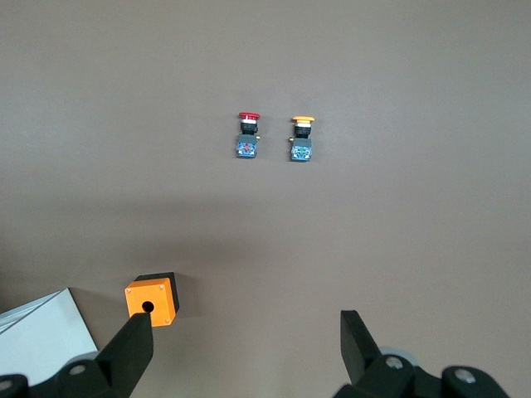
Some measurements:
(1) So is the red-capped button left of the fingers, or right of them?
Solution: left
(2) Would the gripper still be short of the red-capped button after advancing 20 centimeters in the direction it points?
Solution: yes
